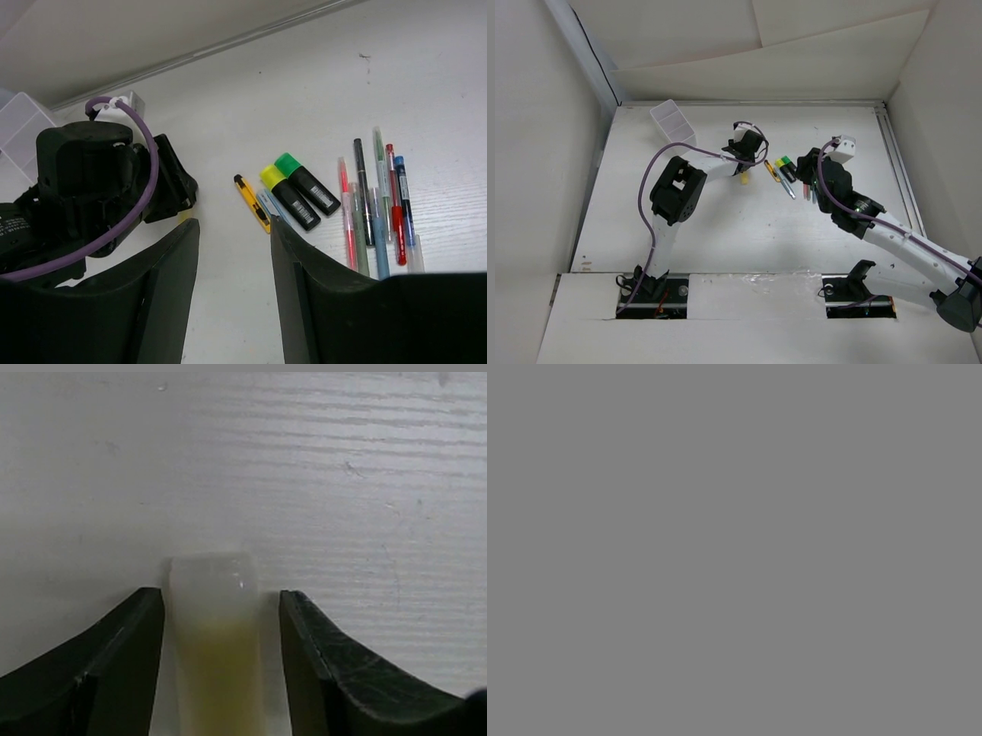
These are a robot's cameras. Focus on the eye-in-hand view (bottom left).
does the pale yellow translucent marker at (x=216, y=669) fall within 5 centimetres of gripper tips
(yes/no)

Yes

